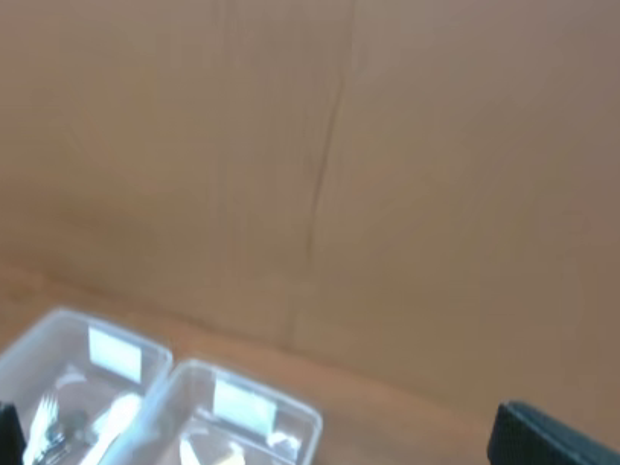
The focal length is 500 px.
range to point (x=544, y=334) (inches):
25.4
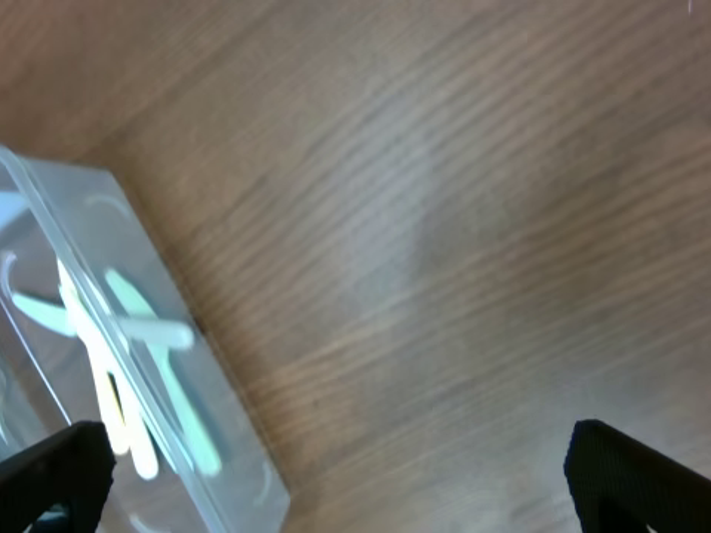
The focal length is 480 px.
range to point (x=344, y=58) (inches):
12.1
